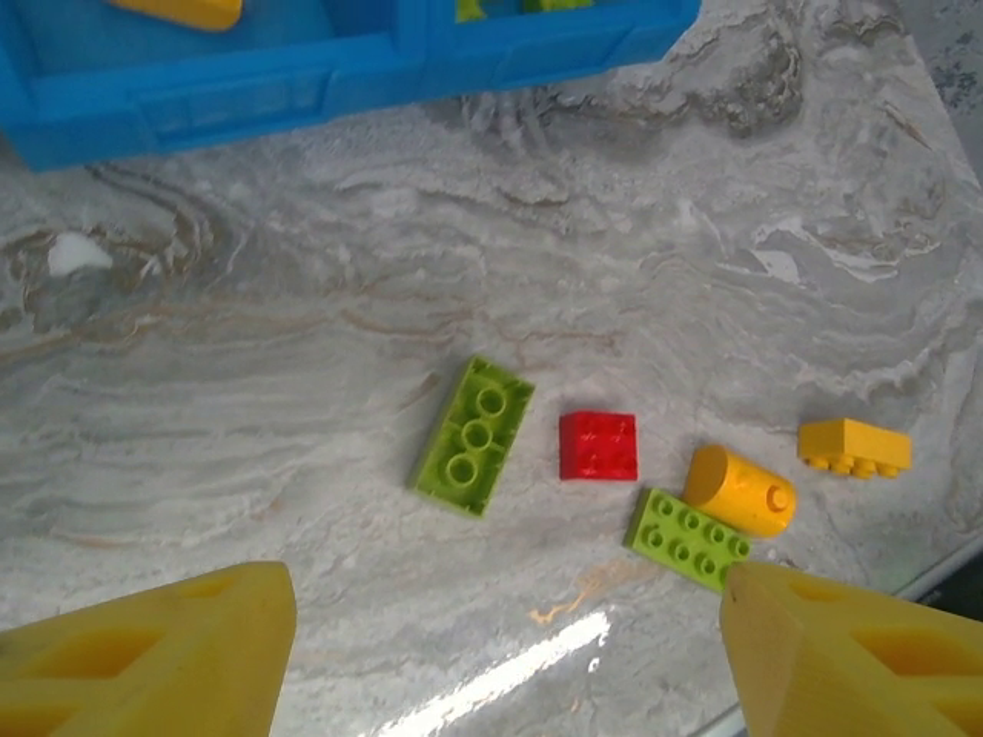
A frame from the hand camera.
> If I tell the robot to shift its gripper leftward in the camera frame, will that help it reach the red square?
no
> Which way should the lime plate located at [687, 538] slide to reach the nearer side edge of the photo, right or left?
right
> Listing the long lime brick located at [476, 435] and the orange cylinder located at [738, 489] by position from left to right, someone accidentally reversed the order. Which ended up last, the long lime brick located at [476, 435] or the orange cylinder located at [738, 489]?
the long lime brick
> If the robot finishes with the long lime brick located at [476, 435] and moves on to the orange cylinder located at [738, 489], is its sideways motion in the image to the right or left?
right
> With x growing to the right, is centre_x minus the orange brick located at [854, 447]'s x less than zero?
yes
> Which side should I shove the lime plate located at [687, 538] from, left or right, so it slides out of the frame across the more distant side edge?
right
